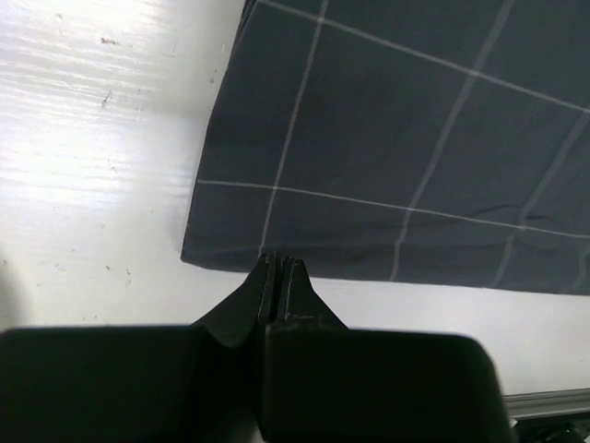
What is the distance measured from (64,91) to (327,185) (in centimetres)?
14.0

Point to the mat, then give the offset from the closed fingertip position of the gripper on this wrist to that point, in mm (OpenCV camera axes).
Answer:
(415,157), offset (80, -58, 73)

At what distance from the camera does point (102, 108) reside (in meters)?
0.169

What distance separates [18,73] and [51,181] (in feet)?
0.167

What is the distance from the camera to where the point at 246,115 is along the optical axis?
179mm

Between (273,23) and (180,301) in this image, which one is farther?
(180,301)

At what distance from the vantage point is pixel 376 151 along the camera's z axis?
21.4 cm

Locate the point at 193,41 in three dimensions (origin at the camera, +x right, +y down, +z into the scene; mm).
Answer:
(-46, -83, 163)

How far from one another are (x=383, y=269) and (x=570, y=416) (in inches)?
18.58

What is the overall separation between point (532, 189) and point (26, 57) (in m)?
0.309

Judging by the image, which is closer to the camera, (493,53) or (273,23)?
(273,23)

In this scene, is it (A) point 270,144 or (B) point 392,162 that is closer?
(A) point 270,144

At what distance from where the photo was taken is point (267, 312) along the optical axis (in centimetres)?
9.0

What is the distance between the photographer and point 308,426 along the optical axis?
1.16 inches

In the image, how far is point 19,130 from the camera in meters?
0.165

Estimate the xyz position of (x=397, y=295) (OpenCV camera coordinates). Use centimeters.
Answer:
(8.3, 5.7, 29.2)

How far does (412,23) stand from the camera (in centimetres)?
17.9

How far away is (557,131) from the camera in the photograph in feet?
0.779
